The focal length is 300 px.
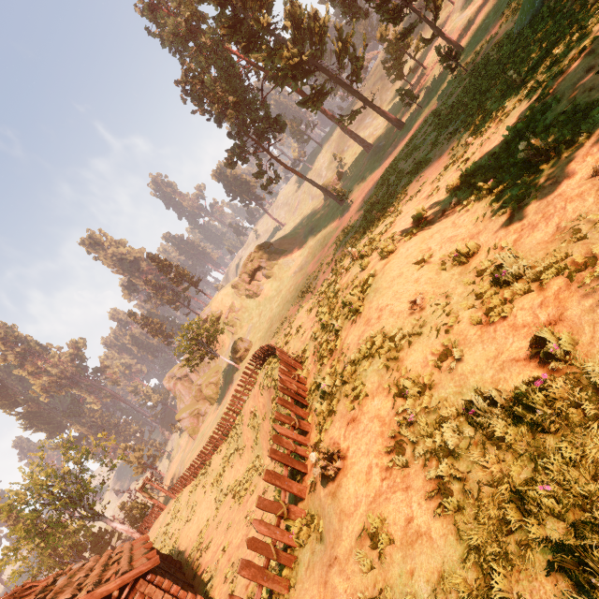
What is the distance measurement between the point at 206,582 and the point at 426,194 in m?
22.4

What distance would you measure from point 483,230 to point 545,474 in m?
6.26

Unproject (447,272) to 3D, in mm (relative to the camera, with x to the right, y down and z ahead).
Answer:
(3933, -707, 7941)

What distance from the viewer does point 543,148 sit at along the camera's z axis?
7.93 m

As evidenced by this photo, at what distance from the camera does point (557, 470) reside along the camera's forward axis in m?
3.52

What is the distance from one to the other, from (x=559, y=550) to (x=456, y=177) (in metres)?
13.0

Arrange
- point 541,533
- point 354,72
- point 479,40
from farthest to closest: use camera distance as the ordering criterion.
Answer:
point 354,72
point 479,40
point 541,533

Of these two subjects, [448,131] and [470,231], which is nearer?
[470,231]

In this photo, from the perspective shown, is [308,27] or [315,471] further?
[308,27]

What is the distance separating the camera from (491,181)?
9.12 meters

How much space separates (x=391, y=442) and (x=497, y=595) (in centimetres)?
269

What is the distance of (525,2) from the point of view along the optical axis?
55.8ft

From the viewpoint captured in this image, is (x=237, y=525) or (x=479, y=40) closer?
(x=237, y=525)

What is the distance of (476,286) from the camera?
675 centimetres

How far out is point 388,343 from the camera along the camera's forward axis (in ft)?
24.7

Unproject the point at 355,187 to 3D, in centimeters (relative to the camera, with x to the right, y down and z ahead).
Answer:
(848, -1703, 4559)

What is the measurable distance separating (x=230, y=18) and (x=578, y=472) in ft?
168

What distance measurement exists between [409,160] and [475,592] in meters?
27.3

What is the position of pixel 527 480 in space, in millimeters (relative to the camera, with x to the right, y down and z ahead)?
(2769, 2200, 3639)

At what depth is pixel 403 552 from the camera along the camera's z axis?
4.43 meters

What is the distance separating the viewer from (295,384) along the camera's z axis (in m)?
11.3

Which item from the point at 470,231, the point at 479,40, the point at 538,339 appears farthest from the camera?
the point at 479,40

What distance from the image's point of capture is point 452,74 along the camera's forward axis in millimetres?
28078
